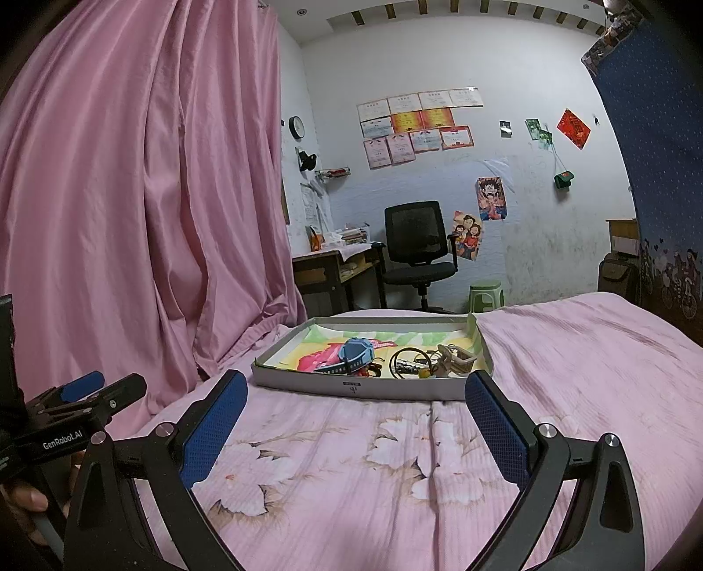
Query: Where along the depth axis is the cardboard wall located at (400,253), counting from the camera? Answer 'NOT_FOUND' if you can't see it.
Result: NOT_FOUND
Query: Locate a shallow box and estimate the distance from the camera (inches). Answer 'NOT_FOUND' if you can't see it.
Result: (352,389), 13.3 in
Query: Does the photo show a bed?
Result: yes
